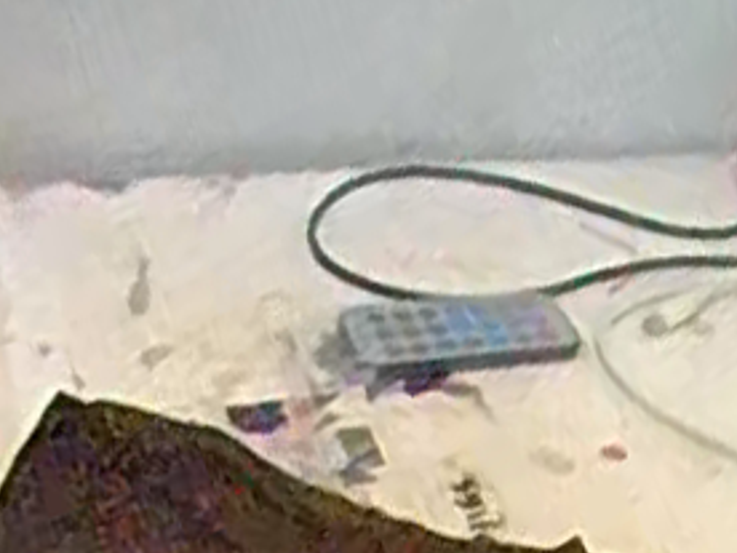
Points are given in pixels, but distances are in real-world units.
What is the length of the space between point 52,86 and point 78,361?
0.330ft

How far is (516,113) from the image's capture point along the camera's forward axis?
0.802 metres

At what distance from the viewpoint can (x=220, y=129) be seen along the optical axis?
74.1 cm

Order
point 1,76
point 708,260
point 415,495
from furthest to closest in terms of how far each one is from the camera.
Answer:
point 708,260
point 1,76
point 415,495

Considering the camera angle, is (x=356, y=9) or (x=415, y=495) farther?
(x=356, y=9)

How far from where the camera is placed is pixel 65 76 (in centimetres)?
64.0

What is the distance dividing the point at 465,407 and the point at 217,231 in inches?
5.15

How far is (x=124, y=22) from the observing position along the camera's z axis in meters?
0.625

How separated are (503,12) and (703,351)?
0.196 metres

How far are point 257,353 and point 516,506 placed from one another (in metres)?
0.122

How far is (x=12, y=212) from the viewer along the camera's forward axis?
0.664 meters

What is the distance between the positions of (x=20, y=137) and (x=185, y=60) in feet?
0.225

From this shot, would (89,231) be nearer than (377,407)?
No

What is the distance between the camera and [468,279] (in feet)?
2.160

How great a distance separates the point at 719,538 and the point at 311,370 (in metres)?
0.154

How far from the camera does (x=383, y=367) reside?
0.609m

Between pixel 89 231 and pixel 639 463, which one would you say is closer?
pixel 639 463

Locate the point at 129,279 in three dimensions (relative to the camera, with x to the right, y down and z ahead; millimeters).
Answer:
(-87, 1, 646)

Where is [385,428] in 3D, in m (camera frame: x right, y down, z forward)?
(0.006, 0.051, 0.586)

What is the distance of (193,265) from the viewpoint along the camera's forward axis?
65.6 cm

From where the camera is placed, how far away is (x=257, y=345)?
63.5cm

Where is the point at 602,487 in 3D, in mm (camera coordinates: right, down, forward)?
(77, 70, 569)

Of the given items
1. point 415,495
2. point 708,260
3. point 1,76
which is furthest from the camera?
point 708,260
